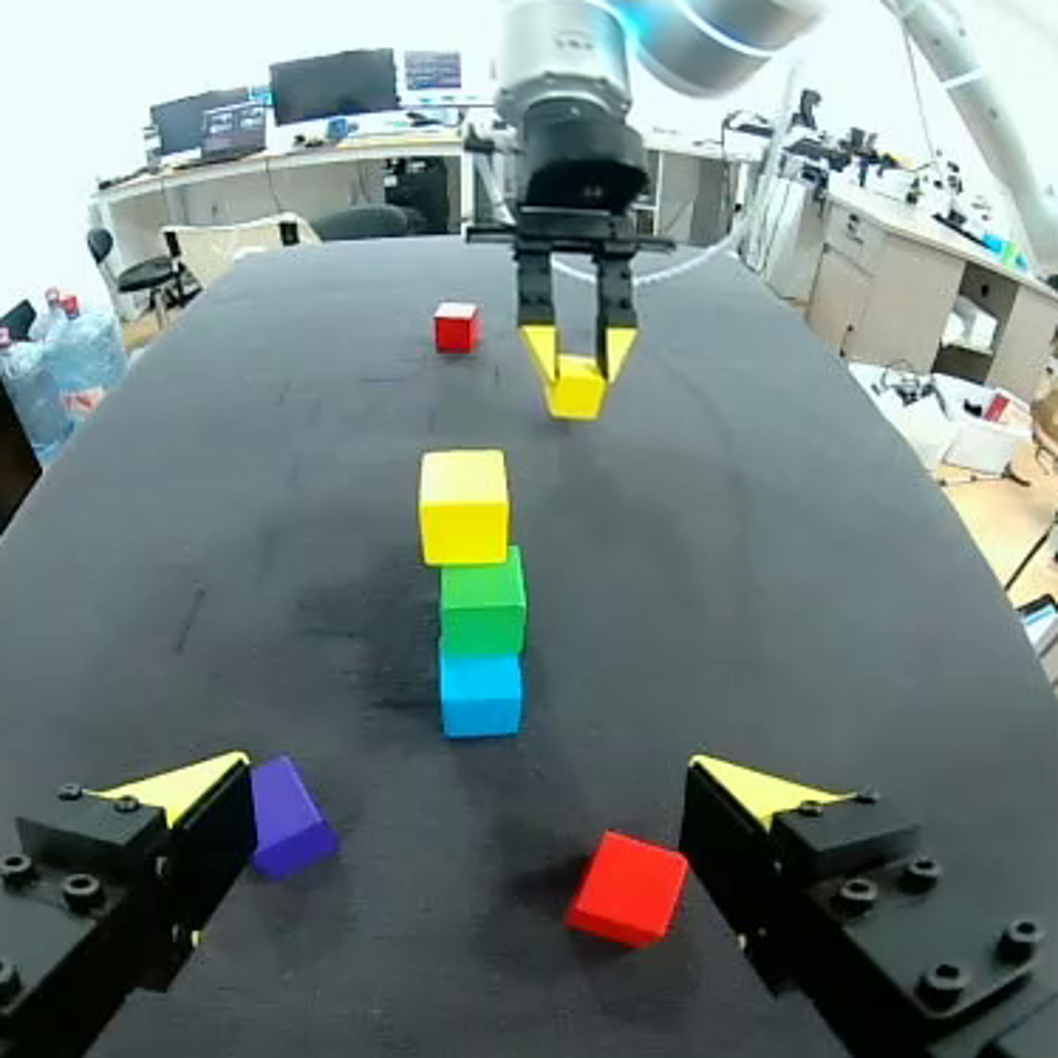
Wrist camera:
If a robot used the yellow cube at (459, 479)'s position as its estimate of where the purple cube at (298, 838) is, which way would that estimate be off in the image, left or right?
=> Right.
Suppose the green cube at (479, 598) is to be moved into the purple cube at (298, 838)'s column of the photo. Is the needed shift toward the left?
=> Yes.
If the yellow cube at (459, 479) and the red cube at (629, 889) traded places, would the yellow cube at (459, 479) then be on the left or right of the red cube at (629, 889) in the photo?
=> Right.
